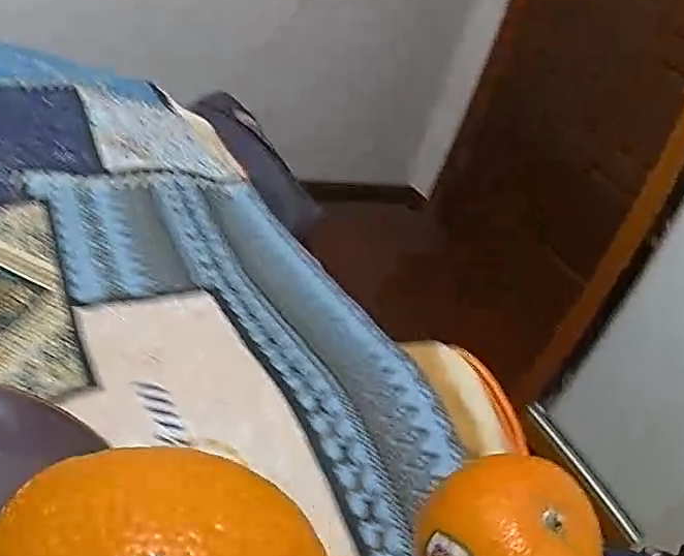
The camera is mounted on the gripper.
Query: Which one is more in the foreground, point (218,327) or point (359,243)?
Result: point (218,327)
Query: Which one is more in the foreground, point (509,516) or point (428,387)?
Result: point (509,516)
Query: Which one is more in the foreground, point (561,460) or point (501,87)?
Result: point (561,460)
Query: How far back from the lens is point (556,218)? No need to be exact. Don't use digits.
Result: two hundred three centimetres
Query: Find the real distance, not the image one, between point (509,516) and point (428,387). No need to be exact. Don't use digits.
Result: twenty centimetres
